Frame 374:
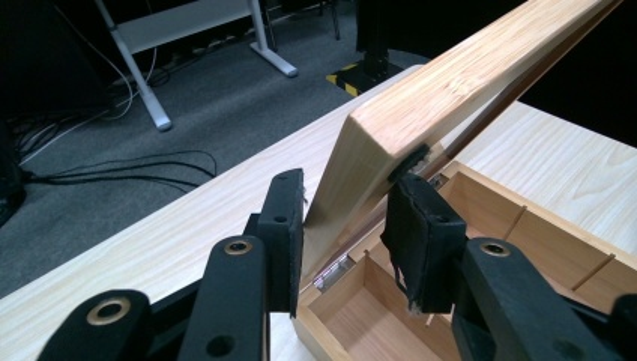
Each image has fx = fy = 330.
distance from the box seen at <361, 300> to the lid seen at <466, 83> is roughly 29.5 cm
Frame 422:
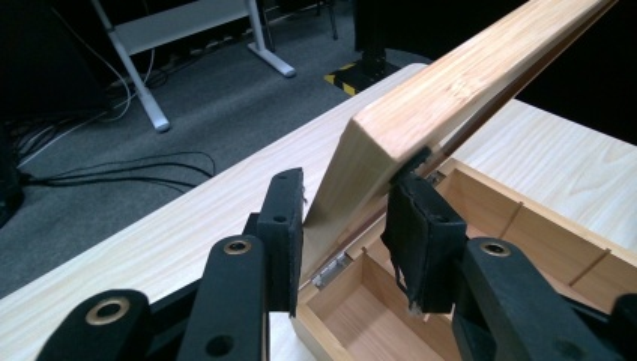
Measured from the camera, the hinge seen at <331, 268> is 27.0 cm away.
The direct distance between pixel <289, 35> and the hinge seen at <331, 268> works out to 238.7 cm.
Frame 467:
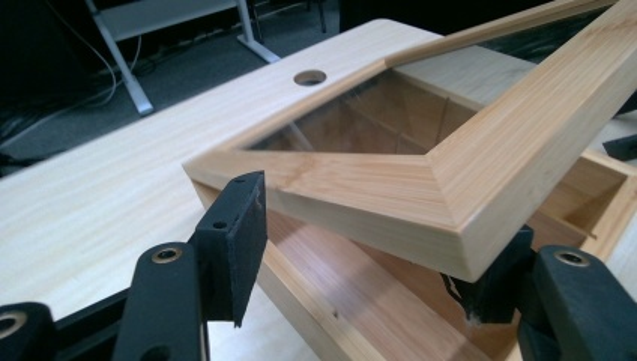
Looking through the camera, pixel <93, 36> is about 191.4 cm away.
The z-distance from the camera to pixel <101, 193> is 35.2 cm.
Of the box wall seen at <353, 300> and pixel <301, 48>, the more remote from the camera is pixel <301, 48>.
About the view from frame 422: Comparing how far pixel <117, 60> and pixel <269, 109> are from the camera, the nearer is pixel <269, 109>.
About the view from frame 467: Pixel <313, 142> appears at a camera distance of 29.6 cm.
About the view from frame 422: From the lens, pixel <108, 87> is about 205.7 cm away.
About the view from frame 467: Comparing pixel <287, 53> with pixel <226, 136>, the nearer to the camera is pixel <226, 136>.
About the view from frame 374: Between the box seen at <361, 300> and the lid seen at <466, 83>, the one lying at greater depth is the box.
